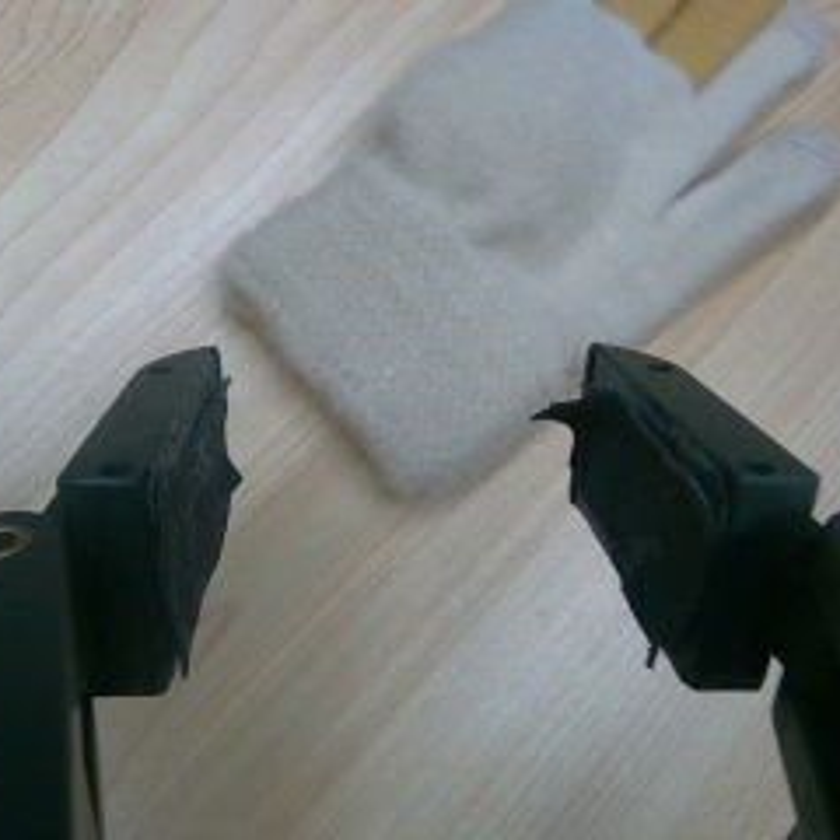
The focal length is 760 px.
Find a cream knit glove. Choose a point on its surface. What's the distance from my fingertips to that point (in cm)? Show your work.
Where the fingertips would meet: pixel (422, 463), depth ≈ 11.2 cm
Cream knit glove: pixel (488, 264), depth ≈ 17.9 cm
Forward = object depth − fingertip depth = 17.9 − 11.2 = 6.7 cm
Right of the fingertips ≈ 2.2 cm
Down from the fingertips ≈ -4.3 cm
Total distance = √(forward² + right² + down²) = √(6.7² + 2.2² + (-4.3)²) = 8.3 cm
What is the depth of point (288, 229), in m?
0.175
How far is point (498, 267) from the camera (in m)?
0.180
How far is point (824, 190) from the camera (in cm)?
20.8
